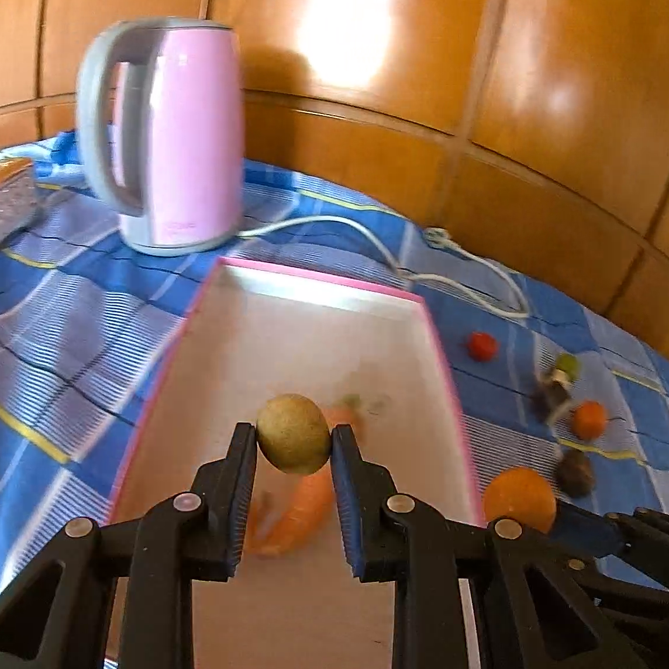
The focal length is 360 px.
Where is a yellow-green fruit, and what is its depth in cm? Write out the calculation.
Position in the image: (292, 426)
Endpoints: (281, 395), (304, 474)
Apparent size = √((304 - 281)² + (474 - 395)²) = 82 px
True size ≈ 2.8 cm
Depth = focal length × true size / apparent size = 360 × 2.8 / 82 = 12.3 cm
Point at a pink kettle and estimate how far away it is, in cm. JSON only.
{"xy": [172, 178], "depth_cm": 29.8}
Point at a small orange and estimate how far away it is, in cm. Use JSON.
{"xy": [520, 495], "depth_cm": 12.3}
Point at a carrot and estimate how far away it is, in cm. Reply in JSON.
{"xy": [311, 500], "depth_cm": 16.9}
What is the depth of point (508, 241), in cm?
46.3
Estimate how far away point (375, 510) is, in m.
0.08
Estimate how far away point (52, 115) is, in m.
0.49
